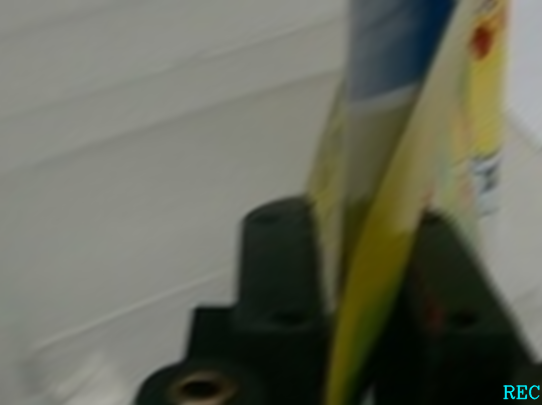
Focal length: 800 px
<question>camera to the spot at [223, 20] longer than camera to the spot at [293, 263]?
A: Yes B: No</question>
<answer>A</answer>
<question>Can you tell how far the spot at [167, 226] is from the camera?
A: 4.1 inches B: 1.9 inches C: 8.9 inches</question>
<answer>C</answer>
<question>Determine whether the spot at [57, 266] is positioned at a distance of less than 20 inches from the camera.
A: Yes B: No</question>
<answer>A</answer>
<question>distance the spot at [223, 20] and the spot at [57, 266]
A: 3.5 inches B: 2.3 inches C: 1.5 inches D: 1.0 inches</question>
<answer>A</answer>
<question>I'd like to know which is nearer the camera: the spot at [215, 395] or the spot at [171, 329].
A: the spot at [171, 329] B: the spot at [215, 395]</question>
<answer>B</answer>
